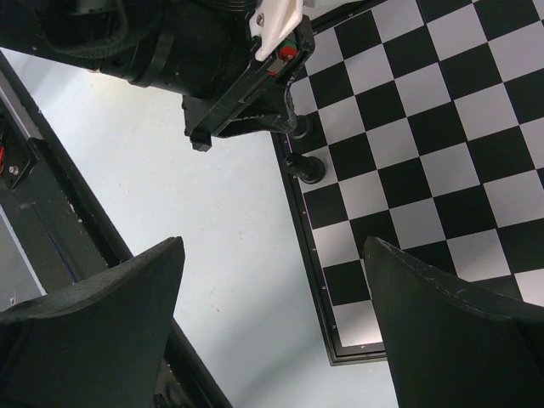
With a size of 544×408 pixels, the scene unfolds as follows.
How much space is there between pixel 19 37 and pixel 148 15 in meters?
0.050

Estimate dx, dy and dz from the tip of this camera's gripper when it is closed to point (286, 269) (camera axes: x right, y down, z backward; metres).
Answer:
(0.012, 0.047, -0.188)

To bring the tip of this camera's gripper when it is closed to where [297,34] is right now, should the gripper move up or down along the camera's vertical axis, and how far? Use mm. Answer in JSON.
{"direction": "up", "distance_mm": 100}

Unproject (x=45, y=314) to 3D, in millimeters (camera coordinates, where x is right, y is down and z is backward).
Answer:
(-46, 22, -65)

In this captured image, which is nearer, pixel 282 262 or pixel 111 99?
pixel 282 262

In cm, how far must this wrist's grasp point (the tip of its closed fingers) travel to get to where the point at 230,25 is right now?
11.2

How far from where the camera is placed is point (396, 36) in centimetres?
28.5

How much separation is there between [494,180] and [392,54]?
13.4cm

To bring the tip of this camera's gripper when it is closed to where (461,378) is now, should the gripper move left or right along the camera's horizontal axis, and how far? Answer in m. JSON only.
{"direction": "right", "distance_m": 0.042}

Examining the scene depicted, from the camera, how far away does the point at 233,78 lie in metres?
0.169

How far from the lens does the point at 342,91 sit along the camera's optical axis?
301 millimetres

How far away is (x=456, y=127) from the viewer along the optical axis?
0.263 metres

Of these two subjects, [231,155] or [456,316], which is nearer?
[456,316]

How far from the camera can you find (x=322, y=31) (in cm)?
31.2

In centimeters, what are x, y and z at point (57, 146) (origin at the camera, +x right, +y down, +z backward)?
(-33.4, -9.1, -50.2)

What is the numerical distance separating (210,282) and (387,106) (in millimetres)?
257

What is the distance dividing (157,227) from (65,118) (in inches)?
9.44

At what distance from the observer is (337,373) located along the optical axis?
1.025 feet

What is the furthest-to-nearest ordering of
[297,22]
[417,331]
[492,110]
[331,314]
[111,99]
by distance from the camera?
[111,99]
[331,314]
[492,110]
[297,22]
[417,331]

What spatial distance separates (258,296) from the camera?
349 mm

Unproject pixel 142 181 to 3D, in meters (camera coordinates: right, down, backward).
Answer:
(-0.169, -0.031, -0.419)

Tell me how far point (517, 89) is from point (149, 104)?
0.386 m

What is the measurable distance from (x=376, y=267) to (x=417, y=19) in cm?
24.6

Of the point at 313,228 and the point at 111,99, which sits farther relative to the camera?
the point at 111,99

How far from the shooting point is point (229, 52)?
17.0 cm

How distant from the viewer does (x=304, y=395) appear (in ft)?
1.064

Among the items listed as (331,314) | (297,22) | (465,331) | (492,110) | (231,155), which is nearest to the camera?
(465,331)
